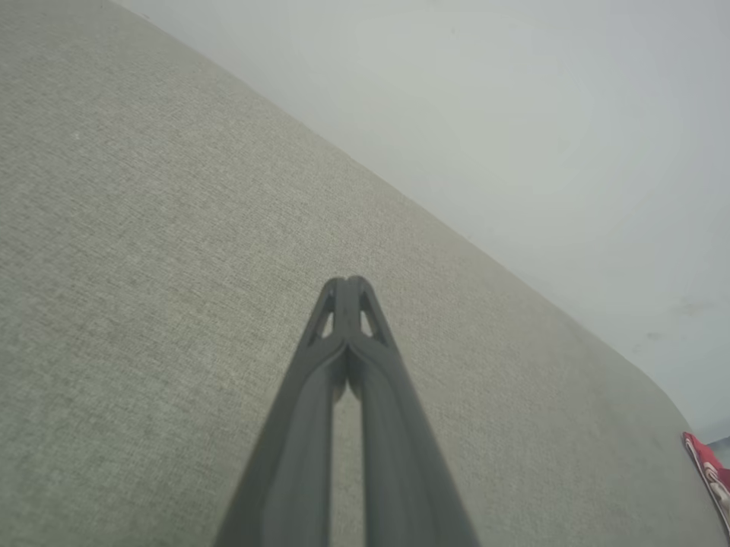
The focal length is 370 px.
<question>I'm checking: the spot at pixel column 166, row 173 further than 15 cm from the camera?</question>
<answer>Yes.</answer>
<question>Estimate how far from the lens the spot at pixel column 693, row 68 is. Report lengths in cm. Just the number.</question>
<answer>50</answer>
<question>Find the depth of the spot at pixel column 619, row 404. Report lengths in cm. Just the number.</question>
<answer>44</answer>
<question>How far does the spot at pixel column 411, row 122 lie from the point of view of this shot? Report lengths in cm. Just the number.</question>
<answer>59</answer>
